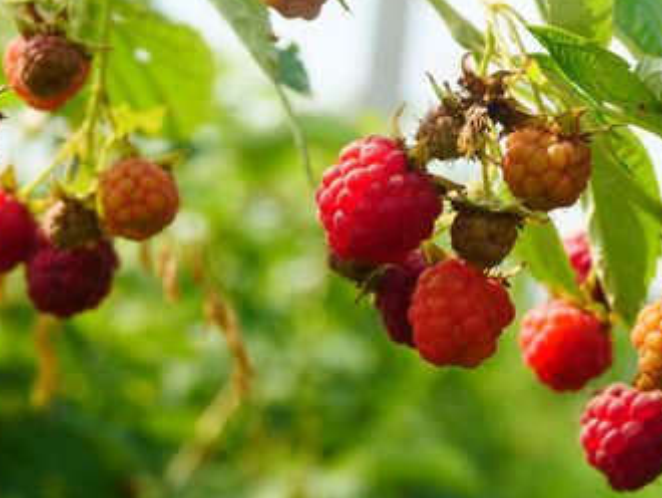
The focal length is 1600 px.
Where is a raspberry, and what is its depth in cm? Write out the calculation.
Location: (376, 203)
Edge pixels: (348, 145), (402, 260)
Size in pixels = sqrt((402 - 348)^2 + (260 - 145)^2) = 127 px
Real size: about 2.1 cm
Depth = focal length * real size / size in pixels = 1600 * 2.1 / 127 = 26.5 cm
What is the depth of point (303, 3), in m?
0.295
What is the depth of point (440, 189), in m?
0.264
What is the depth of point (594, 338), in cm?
31.8
